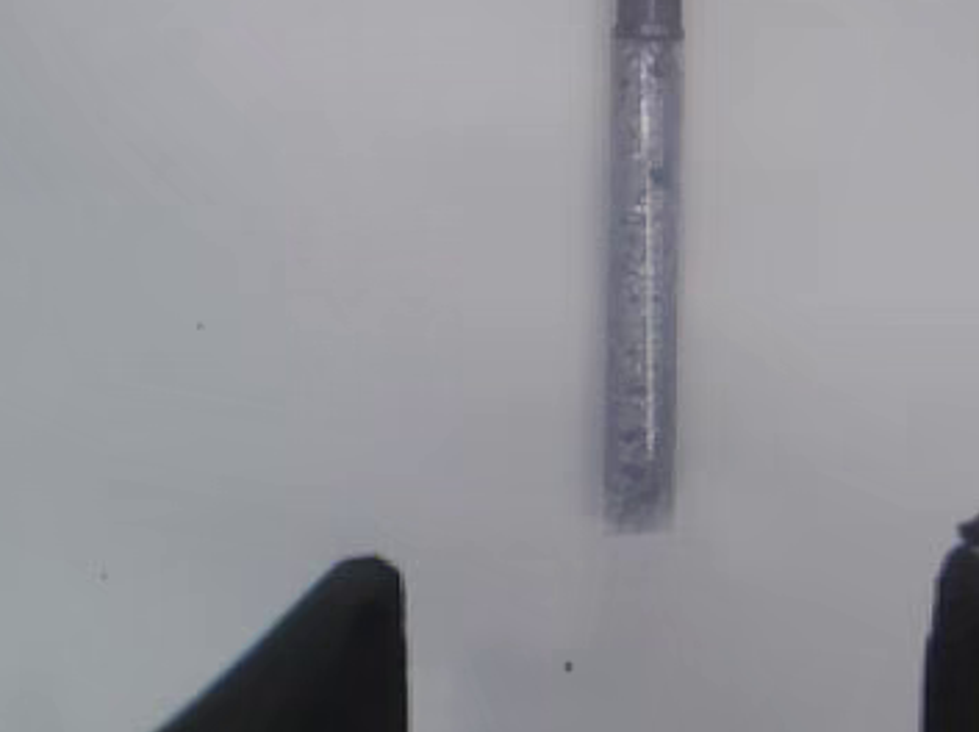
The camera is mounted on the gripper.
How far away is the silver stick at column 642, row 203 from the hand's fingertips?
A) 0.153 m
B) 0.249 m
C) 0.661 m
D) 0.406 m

A

